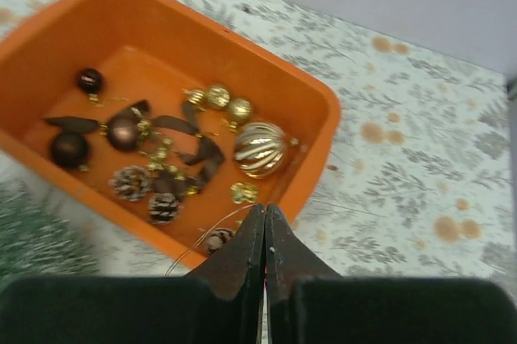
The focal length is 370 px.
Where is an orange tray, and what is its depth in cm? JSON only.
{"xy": [153, 48], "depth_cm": 55.1}
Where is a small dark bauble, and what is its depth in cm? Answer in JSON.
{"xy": [70, 147], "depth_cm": 44.0}
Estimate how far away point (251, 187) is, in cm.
49.7
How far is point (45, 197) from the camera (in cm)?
45.5
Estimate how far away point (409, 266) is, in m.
0.499
